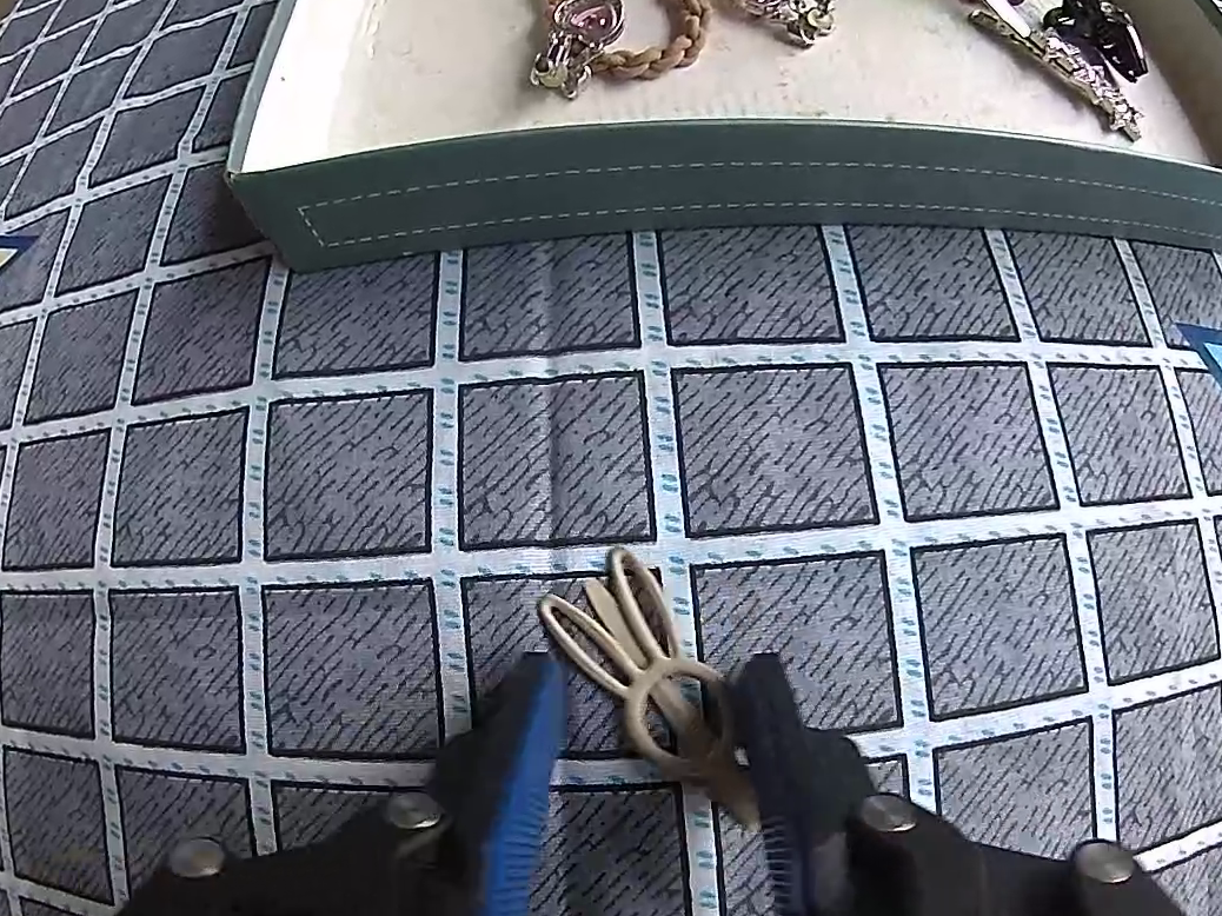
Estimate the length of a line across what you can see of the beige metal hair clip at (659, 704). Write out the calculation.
True size: about 1.9 cm
Edge pixels: (624, 728), (713, 669)
Apparent size = sqrt((713 - 624)^2 + (728 - 669)^2) = 107 px
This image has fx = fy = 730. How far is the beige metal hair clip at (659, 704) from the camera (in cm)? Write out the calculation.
Depth = focal length * true size / apparent size = 730 * 1.9 / 107 = 13.0 cm
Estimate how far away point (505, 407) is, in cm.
14.3
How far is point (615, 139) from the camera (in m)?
0.12
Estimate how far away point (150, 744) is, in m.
0.12
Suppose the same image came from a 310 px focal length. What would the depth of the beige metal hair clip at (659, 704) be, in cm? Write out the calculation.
Depth = focal length * true size / apparent size = 310 * 1.9 / 107 = 5.5 cm
